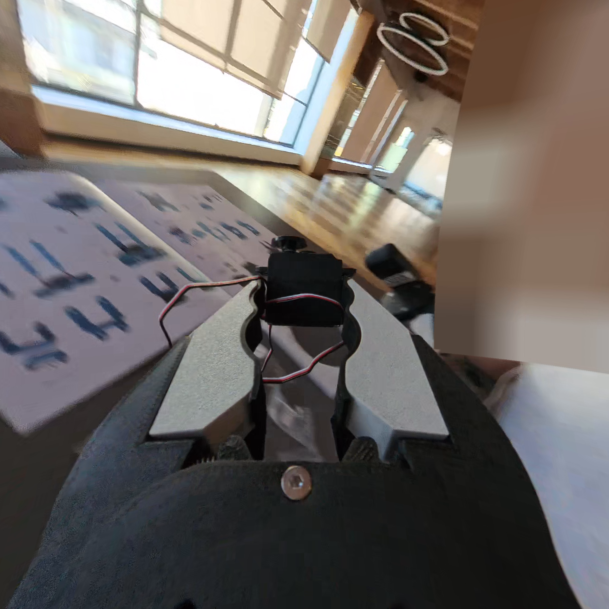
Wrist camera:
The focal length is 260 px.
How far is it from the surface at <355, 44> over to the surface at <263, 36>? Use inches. 79.8 in
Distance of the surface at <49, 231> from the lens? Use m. 0.264 m
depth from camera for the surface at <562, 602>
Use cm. 4.0 cm
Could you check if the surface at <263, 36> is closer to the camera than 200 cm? nope
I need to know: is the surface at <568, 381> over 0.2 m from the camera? yep
